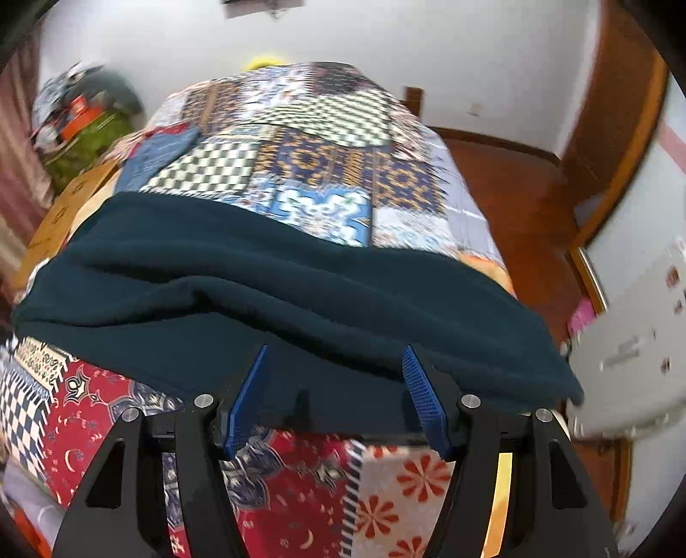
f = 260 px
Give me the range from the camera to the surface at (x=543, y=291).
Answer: 0.828 m
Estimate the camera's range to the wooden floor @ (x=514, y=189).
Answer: 1.156 m
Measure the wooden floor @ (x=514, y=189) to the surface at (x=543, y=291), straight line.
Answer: 0.664 m
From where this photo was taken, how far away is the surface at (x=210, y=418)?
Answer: 0.068 m
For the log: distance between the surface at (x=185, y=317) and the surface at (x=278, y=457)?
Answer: 0.122 m
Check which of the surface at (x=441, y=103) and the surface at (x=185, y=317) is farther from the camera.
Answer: the surface at (x=441, y=103)
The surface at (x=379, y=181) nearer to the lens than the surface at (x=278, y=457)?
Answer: no
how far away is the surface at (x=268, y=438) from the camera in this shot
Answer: 0.154 m
